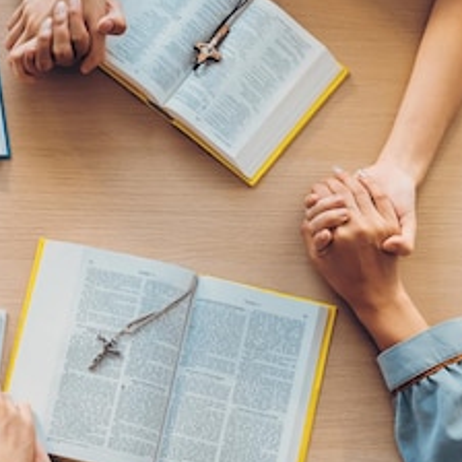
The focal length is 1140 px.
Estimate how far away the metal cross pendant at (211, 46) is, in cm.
138.1
